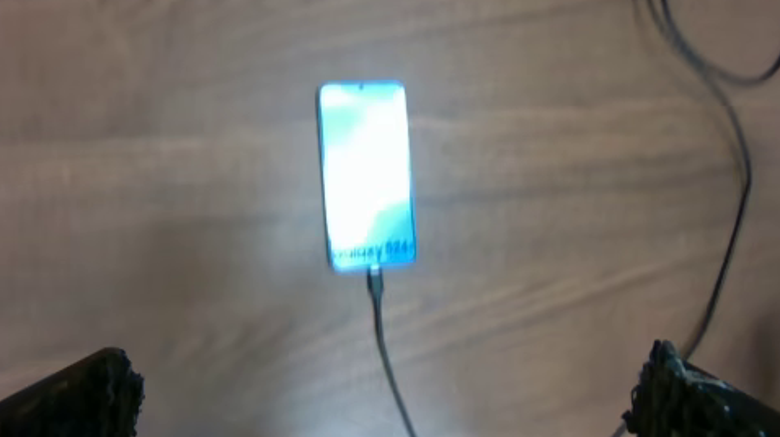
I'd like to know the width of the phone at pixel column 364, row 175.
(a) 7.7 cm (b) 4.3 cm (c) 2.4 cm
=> a
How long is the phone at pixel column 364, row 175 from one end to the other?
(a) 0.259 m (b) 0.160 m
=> b
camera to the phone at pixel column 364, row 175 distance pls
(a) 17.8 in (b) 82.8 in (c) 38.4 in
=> a
